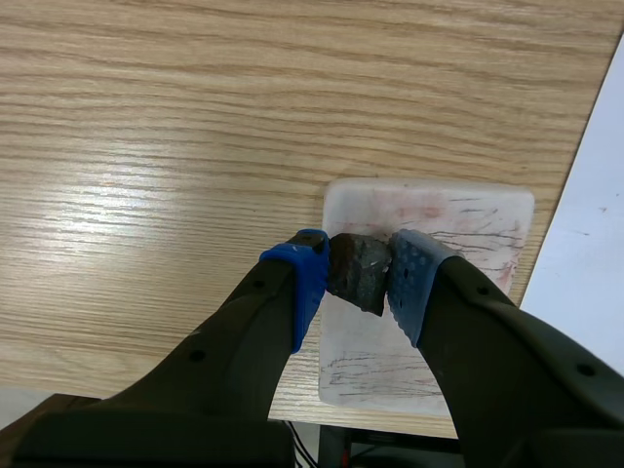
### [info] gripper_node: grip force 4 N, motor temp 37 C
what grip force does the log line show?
the log shows a grip force of 4 N.

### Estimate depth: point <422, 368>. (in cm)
Estimated at 14.4 cm.

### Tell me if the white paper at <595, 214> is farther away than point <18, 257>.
Nope

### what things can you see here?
there's a black gripper with blue fingertips, a dark chunk, a white plate with streaks on it, something flat and white like paper, and a wooden table.

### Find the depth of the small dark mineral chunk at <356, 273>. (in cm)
It's about 13.9 cm away.

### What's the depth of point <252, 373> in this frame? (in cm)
About 9.2 cm from the camera.

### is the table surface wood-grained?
yes, it has a light wood grain.

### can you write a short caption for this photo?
a black gripper with blue tips holds a small dark chunk over a marked white plate.

